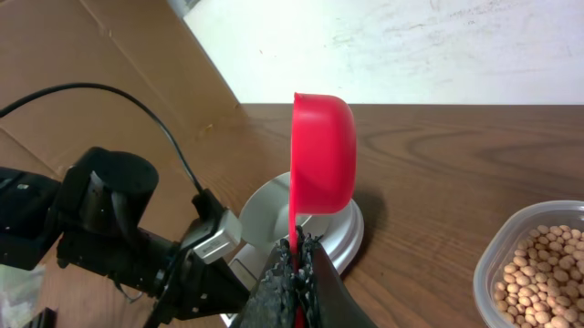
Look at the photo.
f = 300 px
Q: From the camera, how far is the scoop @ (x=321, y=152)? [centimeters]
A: 10
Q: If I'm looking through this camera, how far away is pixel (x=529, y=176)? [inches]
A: 13
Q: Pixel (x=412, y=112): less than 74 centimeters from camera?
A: Yep.
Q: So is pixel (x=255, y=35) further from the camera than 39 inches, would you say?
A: Nope.
